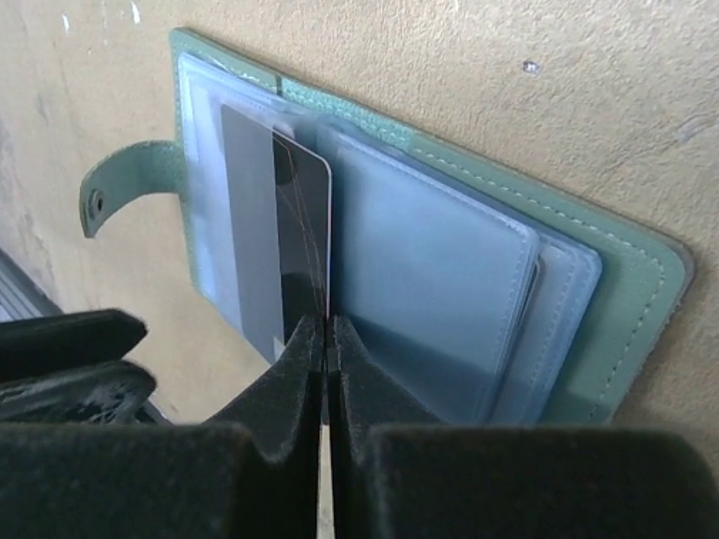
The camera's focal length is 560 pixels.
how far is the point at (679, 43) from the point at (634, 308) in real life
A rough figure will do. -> Straight line: 4 cm.
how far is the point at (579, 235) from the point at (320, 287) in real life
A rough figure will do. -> Straight line: 7 cm.
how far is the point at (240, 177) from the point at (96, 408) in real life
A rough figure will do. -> Straight line: 8 cm.
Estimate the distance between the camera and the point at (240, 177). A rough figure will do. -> Estimated at 17 cm.
